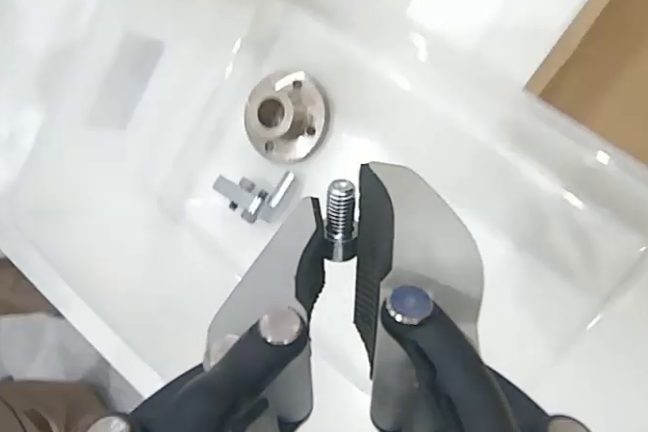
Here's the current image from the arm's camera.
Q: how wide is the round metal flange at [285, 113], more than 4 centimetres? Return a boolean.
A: True
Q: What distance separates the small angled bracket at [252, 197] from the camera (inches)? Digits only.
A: 11
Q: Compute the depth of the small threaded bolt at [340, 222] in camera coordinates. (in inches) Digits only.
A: 5
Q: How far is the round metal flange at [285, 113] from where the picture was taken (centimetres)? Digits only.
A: 27
